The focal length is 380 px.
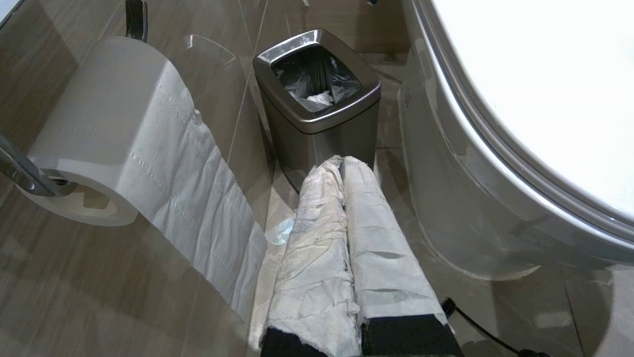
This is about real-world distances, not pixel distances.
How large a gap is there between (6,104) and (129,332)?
22.8 centimetres

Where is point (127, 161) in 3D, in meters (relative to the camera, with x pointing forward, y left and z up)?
(0.194, 0.101, 0.009)

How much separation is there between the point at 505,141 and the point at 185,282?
399mm

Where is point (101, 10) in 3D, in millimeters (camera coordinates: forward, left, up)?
(295, 173, 135)

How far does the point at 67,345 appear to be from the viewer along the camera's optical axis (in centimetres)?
26.3

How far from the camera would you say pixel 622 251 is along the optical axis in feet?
1.129

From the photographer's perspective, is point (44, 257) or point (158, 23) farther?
point (158, 23)

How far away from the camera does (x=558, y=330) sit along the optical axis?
67.1 centimetres

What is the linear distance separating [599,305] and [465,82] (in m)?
0.551

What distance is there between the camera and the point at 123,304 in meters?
0.330

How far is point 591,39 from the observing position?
433 mm

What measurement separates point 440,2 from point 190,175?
16.28 inches

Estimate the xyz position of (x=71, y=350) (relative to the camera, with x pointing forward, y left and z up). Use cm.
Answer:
(26.7, 18.6, -13.0)

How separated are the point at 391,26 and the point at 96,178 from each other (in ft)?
3.381

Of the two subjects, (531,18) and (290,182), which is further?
(290,182)

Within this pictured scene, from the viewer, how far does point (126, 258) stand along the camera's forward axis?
335mm

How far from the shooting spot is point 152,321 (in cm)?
38.2

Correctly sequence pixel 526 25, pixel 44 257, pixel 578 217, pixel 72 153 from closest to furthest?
1. pixel 72 153
2. pixel 44 257
3. pixel 578 217
4. pixel 526 25

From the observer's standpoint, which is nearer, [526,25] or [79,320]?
[79,320]

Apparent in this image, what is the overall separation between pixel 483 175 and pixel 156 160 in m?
0.353

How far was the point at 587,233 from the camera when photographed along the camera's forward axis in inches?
13.69

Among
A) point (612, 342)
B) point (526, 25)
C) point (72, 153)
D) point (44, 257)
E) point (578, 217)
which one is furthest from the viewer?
point (612, 342)

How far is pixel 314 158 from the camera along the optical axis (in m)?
0.717
